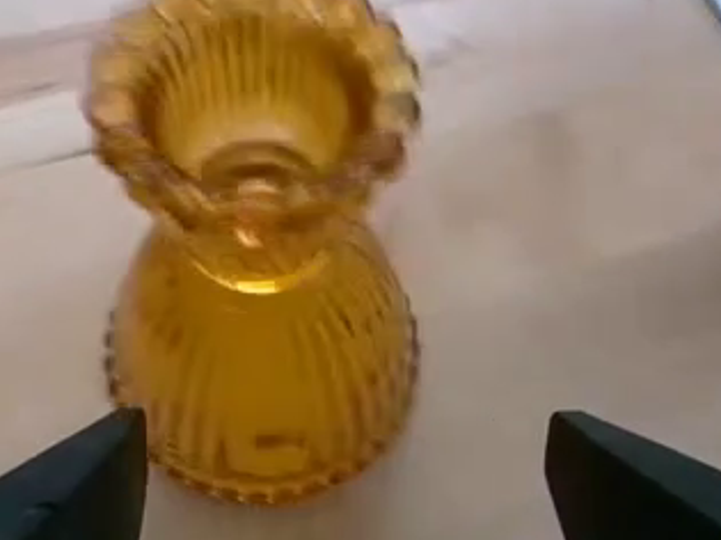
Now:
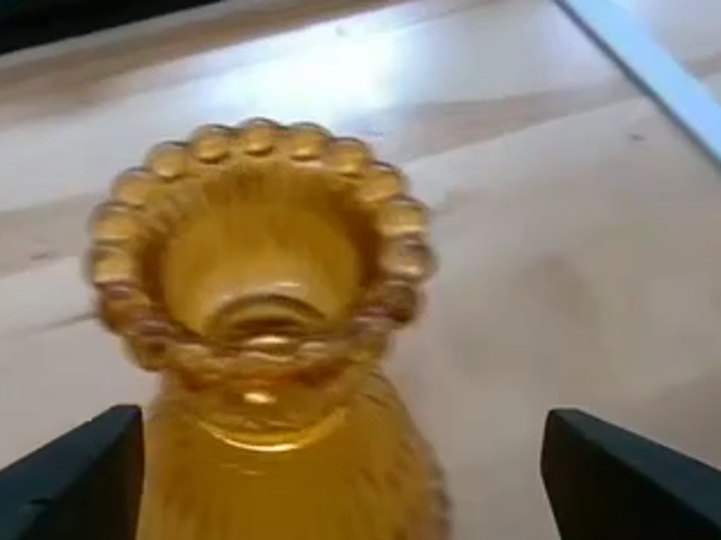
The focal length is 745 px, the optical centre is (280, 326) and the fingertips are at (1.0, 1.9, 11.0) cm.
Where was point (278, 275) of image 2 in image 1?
[271, 123]
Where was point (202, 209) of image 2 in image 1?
[200, 54]
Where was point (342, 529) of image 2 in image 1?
[318, 367]
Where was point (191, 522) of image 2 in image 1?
[177, 355]
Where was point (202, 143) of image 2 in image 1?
out of view
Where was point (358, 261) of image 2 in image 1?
[349, 113]
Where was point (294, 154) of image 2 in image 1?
[293, 3]
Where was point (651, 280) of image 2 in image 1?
[641, 141]
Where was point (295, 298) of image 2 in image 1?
[287, 147]
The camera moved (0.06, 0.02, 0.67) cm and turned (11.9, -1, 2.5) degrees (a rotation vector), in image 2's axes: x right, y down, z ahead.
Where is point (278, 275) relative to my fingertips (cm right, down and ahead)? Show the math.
In image 1: (271, 123)
Lens distortion: small
With the camera's turn undone = (271, 123) rotated by (-11.9, 1, -2.5) degrees = (279, 283)
Parallax in y = 283 - 275 = 8 px, too small to triangulate
Depth by eye ≈ 10.0 cm
Right of the camera = (x - centre x) * depth / focal length = (278 - 280) * 10.0 / 745 = 0.0 cm
Down from the camera = (y - centre y) * depth / focal length = (275 - 326) * 10.0 / 745 = -0.7 cm
Offset = (right, down, depth) - fingertips = (0.0, -0.7, 10.0) - (1.0, 1.9, 11.0) = (-1.0, -2.6, -1.0) cm
If I closed now, would that point be between the fingertips? no
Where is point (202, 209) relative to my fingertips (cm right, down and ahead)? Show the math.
In image 1: (200, 54)
Lens distortion: small, but there's too little parallax to triangulate reliably
Depth by eye ≈ 9.3 cm
Right of the camera = (x - centre x) * depth / focal length = (202 - 280) * 9.3 / 745 = -1.0 cm
Down from the camera = (y - centre y) * depth / focal length = (209 - 326) * 9.3 / 745 = -1.5 cm
Offset = (right, down, depth) - fingertips = (-1.0, -1.5, 9.3) - (1.0, 1.9, 11.0) = (-2.0, -3.4, -1.7) cm
If I closed now, would that point be between the fingertips? no
